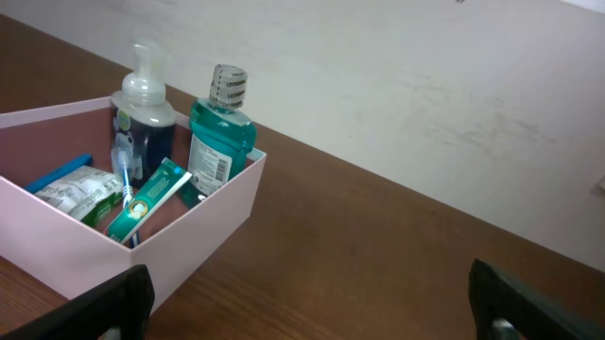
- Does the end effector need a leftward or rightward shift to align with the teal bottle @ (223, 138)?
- Left.
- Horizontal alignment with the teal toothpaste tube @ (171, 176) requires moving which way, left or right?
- Left.
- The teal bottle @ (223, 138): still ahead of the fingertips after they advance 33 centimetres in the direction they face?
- No.
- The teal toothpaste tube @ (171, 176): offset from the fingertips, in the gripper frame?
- 13.9 centimetres to the left, 7.2 centimetres down, 22.2 centimetres forward.
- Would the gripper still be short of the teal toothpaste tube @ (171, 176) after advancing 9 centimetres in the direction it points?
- Yes.
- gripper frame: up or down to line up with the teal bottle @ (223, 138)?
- Down.
